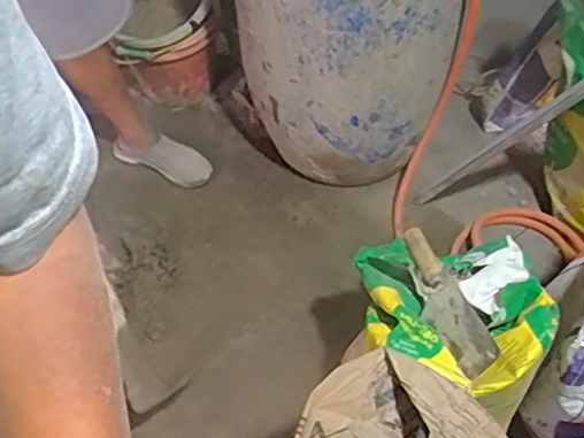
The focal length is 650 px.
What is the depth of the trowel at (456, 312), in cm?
102.7
